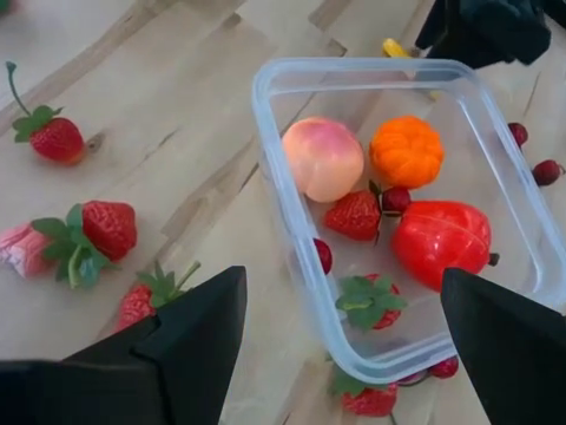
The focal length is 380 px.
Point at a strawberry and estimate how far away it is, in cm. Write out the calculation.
Position in the image: (52, 135)
Edge pixels: (16, 141), (48, 107)
Size in pixels = sqrt((48 - 16)**2 + (141 - 107)**2) = 47 px
Physical size ~ 2.5 cm
Distance = focal length * physical size / size in pixels = 380 * 2.5 / 47 = 20.2 cm
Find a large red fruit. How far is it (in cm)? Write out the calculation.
Position in the image: (442, 234)
Edge pixels: (392, 246), (489, 246)
Size in pixels = 489 - 392 = 97 px
Physical size ~ 5.8 cm
Distance = focal length * physical size / size in pixels = 380 * 5.8 / 97 = 22.7 cm
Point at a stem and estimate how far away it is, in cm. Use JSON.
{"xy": [10, 64], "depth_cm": 21.8}
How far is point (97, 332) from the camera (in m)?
0.191
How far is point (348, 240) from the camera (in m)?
0.259
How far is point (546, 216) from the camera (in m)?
0.237
